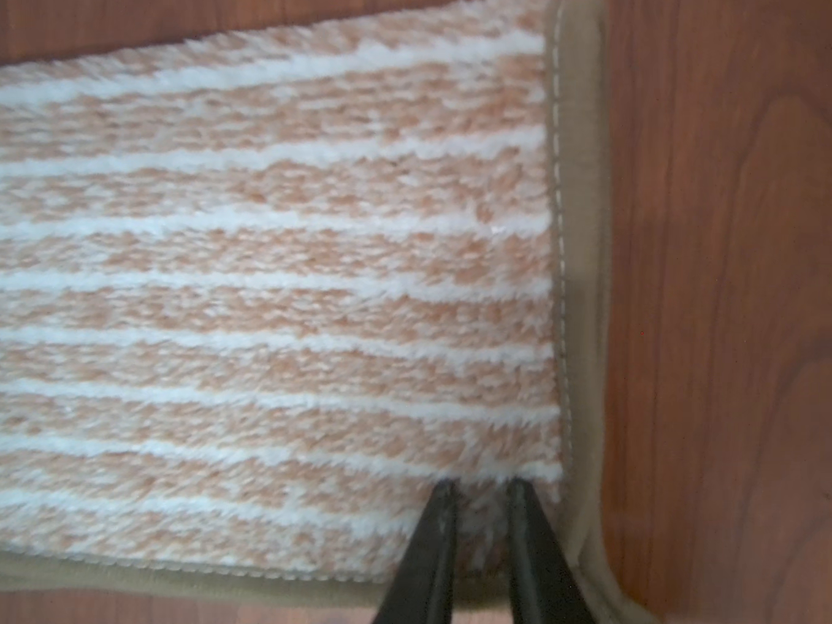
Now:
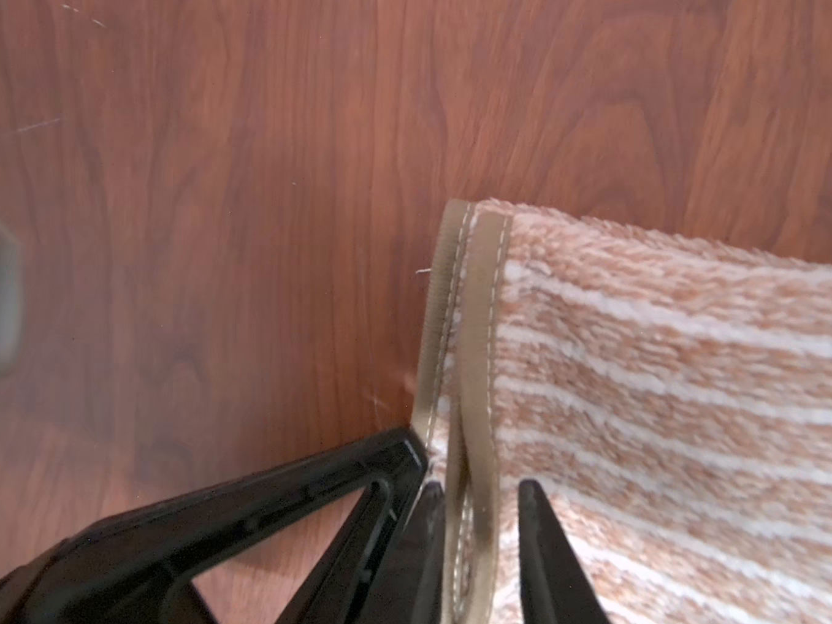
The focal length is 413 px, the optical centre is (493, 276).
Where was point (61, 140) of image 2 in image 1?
out of view
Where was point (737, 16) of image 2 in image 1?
out of view
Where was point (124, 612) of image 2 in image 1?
moved
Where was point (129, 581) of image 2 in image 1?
moved
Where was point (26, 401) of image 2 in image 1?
out of view
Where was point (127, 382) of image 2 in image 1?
out of view
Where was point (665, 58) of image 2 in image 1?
out of view
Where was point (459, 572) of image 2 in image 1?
moved
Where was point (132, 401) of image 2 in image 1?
out of view
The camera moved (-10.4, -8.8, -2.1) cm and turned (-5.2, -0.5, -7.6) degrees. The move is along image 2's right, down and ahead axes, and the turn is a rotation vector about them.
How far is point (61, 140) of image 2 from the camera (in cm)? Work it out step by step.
Match in image 1: out of view, so can't triangulate
Depth by eye ~ 14.4 cm
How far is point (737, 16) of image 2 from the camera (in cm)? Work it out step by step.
Match in image 1: out of view, so can't triangulate
Depth by eye ~ 11.0 cm
